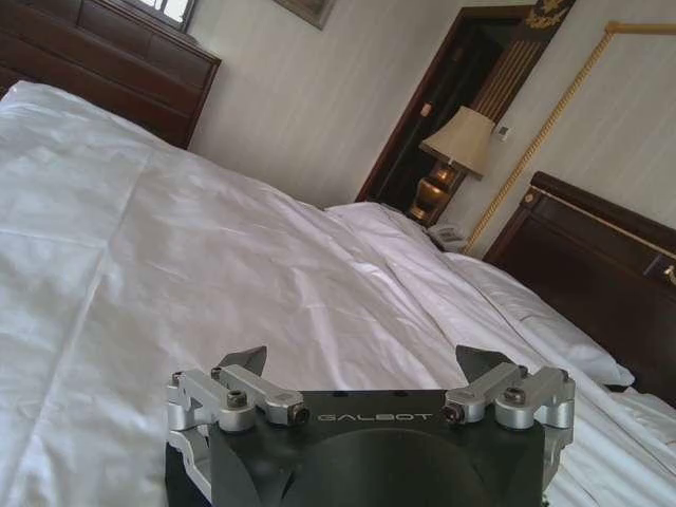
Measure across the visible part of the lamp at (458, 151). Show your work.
Real span ≈ 58.0 cm
Opposite edges: (417, 191), (491, 121)
Apparent span = √((491 − 417)² + (191 − 121)²) = 102 px
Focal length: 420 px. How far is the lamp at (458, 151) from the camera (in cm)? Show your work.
Depth = focal length × real span / apparent span = 420 × 58.0 / 102 = 238.8 cm
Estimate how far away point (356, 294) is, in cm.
101.9
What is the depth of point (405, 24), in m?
3.30
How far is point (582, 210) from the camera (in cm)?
190.6
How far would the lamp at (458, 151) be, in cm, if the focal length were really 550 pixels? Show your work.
Depth = focal length × real span / apparent span = 550 × 58.0 / 102 = 312.7 cm
